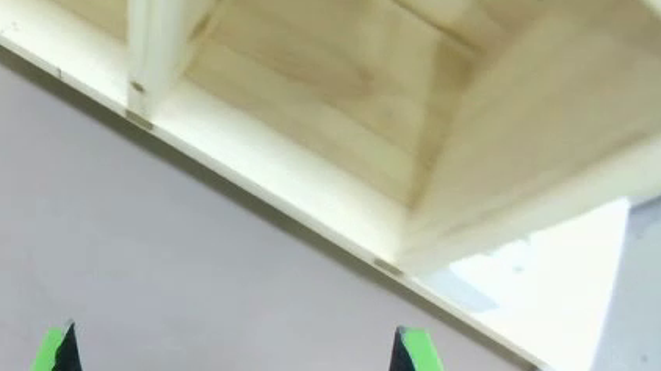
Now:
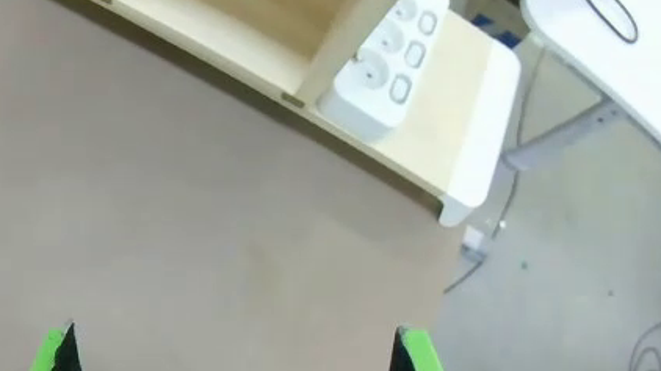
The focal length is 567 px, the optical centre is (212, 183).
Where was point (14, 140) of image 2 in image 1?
[25, 300]
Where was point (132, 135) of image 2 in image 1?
[177, 298]
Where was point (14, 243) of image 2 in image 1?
out of view
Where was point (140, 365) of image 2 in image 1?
out of view
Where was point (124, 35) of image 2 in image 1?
[166, 158]
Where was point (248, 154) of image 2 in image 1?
[322, 320]
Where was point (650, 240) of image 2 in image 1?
out of view
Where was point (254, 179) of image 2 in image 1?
[329, 352]
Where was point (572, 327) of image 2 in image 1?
out of view
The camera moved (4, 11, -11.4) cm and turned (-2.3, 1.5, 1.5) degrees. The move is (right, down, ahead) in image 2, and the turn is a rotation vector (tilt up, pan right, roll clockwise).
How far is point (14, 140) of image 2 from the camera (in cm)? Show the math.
Same point in image 1: (25, 300)
Lens distortion: too large to triangulate
Estimated depth ≈ 49.1 cm
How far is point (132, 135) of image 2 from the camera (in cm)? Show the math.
Same point in image 1: (177, 298)
Lens distortion: small
Without the rotation = (177, 298) rotated by (2.3, -1.5, -1.5) degrees = (165, 276)
Shift in y = 276 - 135 = 141 px
Pixels from centre = 276 - 183 = 93 px
Depth = (focal length × move down - pixels from centre × move ahead) / shift = (567 × 11 - 93 × (-11.4)) / 141 = (6237 - (-1060.2)) / 141 = 7297.2 / 141 = 51.8 cm
